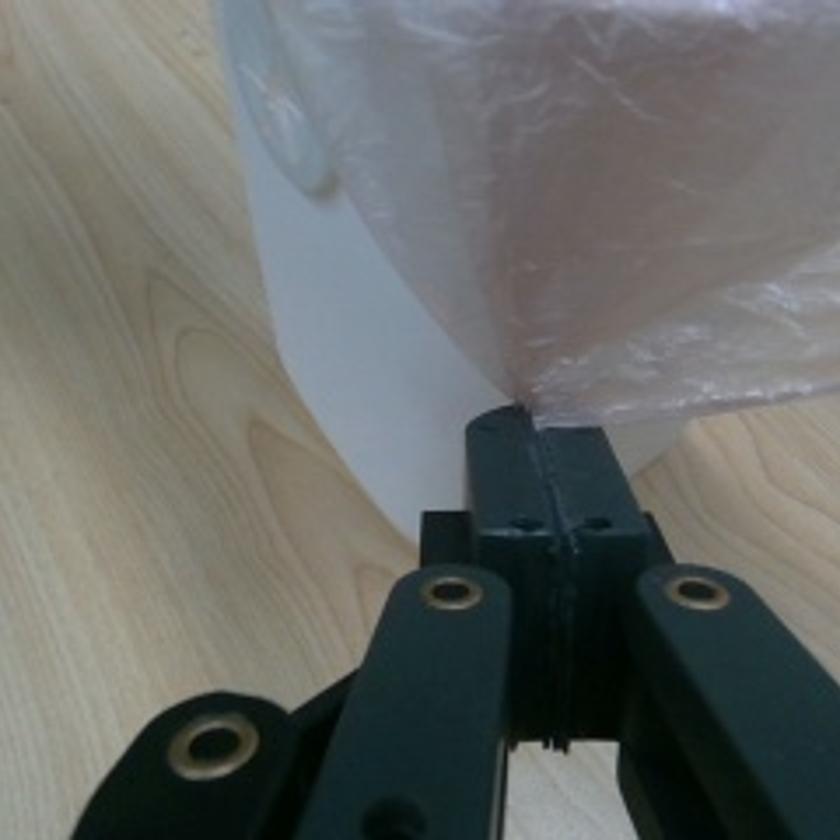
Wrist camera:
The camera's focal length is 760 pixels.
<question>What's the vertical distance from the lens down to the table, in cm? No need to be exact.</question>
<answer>19 cm</answer>
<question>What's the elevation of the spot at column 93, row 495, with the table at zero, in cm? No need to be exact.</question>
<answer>0 cm</answer>
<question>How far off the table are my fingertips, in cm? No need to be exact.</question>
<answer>10 cm</answer>
